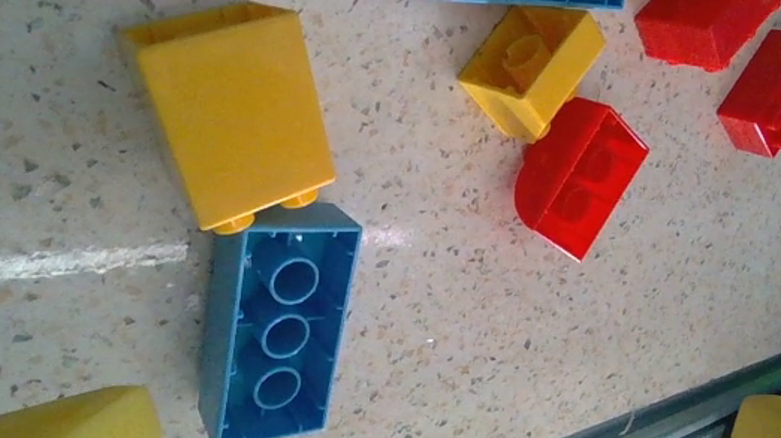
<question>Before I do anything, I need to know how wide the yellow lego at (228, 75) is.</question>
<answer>31 mm</answer>
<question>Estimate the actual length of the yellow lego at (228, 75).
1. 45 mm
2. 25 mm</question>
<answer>1.</answer>
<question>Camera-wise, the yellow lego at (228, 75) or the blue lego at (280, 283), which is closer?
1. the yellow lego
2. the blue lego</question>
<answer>1.</answer>
